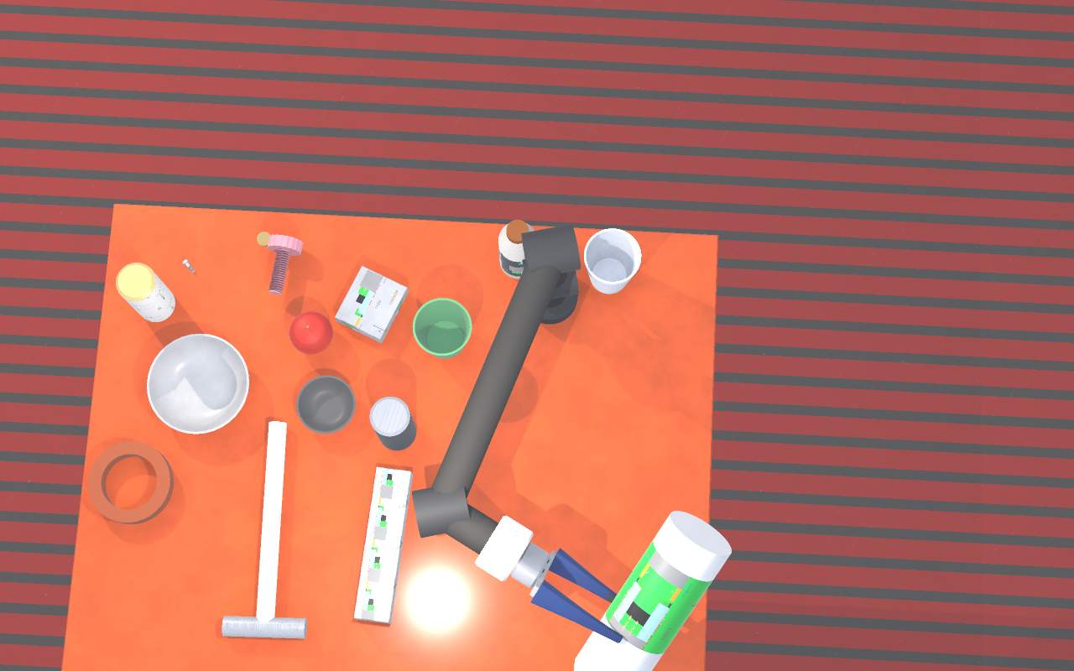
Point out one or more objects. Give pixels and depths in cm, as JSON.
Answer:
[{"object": "can", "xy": [393, 423], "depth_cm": 217.4}]

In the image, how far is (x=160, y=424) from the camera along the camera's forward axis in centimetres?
230.8

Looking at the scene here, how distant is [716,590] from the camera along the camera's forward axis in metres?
2.98

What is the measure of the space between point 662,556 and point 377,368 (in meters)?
0.53

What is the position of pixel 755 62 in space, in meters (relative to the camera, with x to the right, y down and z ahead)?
(0.420, -0.525, 3.199)

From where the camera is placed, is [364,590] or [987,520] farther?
[987,520]

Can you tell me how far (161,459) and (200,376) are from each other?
129 mm

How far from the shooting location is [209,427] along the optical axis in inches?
89.89

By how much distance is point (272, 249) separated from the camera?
2.34 m

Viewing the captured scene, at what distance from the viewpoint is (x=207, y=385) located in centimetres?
231.6

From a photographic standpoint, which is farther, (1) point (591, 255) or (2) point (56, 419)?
(2) point (56, 419)

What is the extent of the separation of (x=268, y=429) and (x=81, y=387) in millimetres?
900

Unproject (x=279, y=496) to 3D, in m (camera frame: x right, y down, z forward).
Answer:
(-0.350, 0.219, 2.267)

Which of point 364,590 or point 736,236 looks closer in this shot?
point 364,590

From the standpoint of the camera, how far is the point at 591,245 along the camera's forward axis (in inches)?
89.50

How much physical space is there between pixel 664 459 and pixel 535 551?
286 millimetres

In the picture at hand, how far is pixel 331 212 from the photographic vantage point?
313.1cm

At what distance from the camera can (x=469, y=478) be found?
81.98 inches
